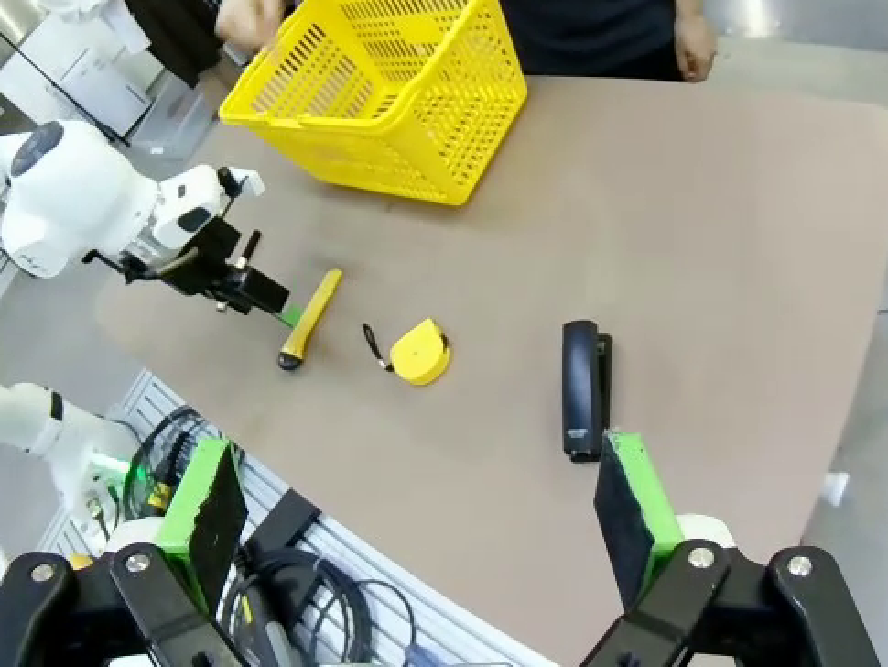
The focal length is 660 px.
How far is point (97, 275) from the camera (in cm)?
329.5
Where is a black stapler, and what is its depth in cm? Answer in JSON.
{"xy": [583, 385], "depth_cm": 52.6}
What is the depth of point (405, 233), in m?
0.81
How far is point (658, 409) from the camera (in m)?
0.52
